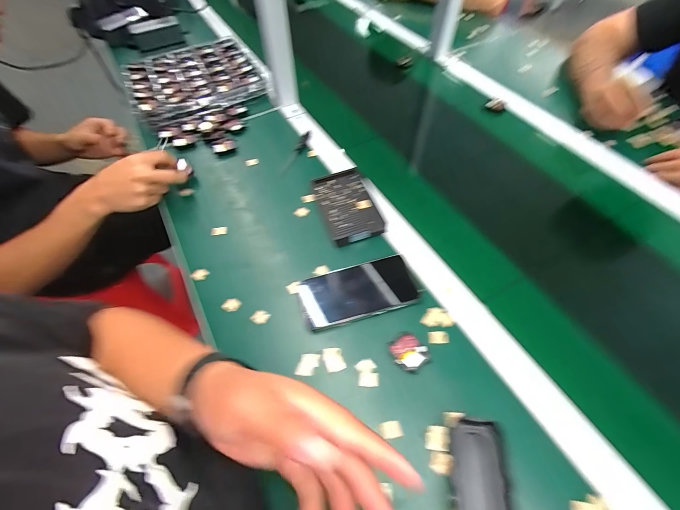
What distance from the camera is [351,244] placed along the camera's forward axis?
472 mm

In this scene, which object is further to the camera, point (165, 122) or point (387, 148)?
point (387, 148)

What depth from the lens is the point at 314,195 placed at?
52.1cm

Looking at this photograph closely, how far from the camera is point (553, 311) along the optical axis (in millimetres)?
511

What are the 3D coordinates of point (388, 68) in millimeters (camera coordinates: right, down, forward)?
(219, -854, 1360)

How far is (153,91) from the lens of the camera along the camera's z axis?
0.650 metres

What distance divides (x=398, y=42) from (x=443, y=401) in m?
1.351

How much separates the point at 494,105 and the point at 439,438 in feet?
2.255

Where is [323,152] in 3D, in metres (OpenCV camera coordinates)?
(-0.034, -0.206, 0.595)

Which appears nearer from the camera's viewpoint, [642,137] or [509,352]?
[509,352]

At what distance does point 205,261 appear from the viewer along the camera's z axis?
45.9 cm

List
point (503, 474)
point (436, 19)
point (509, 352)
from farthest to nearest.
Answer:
1. point (436, 19)
2. point (509, 352)
3. point (503, 474)

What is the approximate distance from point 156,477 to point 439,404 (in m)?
0.284

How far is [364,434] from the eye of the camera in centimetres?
19.9

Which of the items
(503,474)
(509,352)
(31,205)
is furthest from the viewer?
(31,205)

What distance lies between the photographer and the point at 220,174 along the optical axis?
572 mm

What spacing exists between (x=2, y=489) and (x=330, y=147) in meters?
0.585

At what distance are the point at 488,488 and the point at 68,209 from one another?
2.224 feet

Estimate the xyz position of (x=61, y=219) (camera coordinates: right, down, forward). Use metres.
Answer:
(-0.444, -0.056, 0.473)

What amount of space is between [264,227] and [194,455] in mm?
331

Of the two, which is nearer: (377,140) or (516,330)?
(516,330)

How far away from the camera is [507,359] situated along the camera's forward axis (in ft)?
1.275

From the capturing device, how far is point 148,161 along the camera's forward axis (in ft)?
1.576
